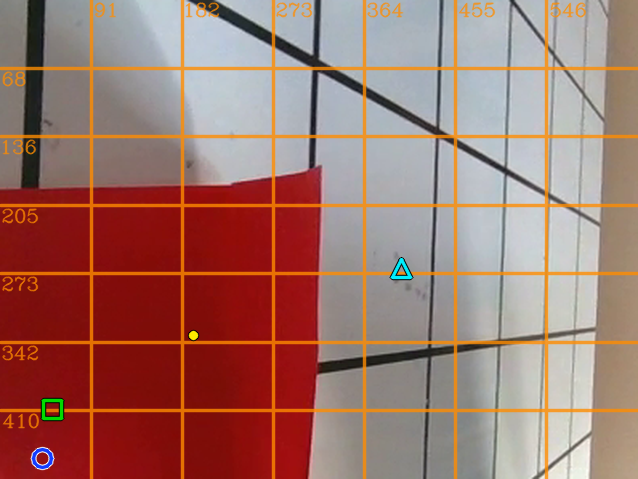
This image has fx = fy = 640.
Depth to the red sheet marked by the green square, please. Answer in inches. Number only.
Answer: 4.9
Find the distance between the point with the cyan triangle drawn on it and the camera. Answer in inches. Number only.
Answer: 10.4
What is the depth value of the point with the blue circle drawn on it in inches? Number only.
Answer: 4.8
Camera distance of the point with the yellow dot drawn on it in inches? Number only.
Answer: 6.2
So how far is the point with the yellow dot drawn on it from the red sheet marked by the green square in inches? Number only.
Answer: 1.6
